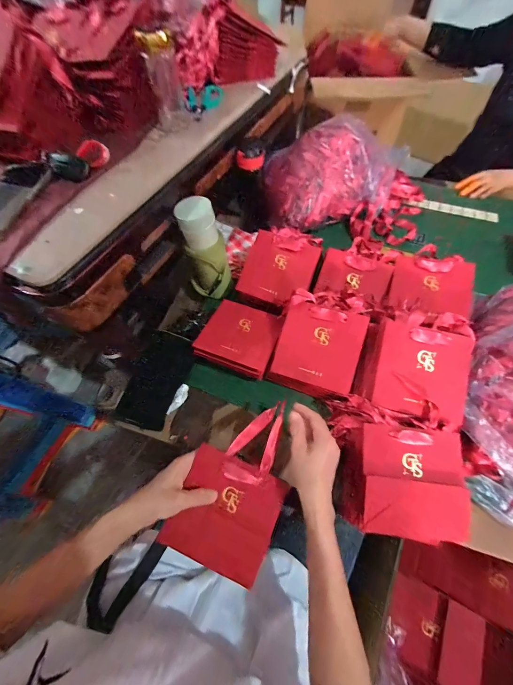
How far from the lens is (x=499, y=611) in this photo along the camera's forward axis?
21.01 inches

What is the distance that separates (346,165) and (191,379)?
632 mm

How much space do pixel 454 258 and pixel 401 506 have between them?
0.470m

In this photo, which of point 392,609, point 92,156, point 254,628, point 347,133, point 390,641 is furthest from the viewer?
point 347,133

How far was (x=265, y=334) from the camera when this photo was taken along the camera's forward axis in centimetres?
53.7

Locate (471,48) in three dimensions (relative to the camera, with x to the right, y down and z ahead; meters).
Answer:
(0.673, -0.918, 0.859)

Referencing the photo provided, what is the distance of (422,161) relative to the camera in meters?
1.057

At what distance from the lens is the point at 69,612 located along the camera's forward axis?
38.2cm

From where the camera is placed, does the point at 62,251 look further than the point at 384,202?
No

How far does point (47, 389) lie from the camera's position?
0.860 m

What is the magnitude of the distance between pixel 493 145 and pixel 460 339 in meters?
0.961

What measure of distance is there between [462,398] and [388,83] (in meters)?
1.088

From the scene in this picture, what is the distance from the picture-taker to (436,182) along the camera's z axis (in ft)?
2.790

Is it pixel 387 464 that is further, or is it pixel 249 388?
pixel 249 388

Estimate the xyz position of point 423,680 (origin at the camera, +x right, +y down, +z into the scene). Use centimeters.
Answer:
(32.1, 65.0, 53.0)

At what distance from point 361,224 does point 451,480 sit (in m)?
0.626

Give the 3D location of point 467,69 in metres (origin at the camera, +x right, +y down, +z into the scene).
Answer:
(0.684, -0.882, 0.890)

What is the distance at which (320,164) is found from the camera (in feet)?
2.163

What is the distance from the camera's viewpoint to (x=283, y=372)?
490mm

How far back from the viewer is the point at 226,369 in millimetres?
546

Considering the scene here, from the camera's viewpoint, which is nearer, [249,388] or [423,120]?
[249,388]

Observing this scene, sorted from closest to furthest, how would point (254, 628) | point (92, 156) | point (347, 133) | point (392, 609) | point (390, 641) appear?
point (254, 628) < point (92, 156) < point (390, 641) < point (392, 609) < point (347, 133)

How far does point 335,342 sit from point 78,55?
68.7 cm
